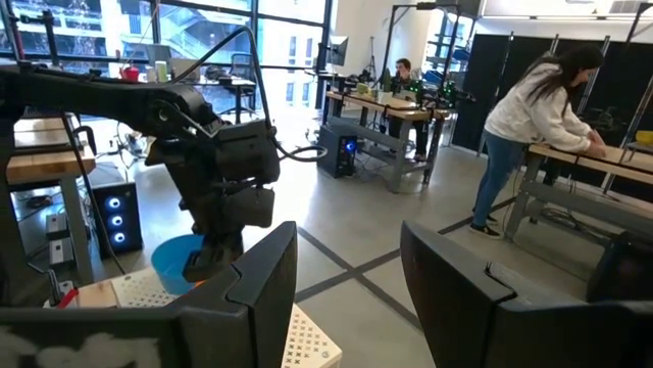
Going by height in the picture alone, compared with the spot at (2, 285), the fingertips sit higher.
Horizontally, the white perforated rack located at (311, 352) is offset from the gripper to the left.
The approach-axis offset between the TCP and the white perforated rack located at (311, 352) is 9.6 inches.
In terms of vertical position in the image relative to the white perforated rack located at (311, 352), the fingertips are further up.
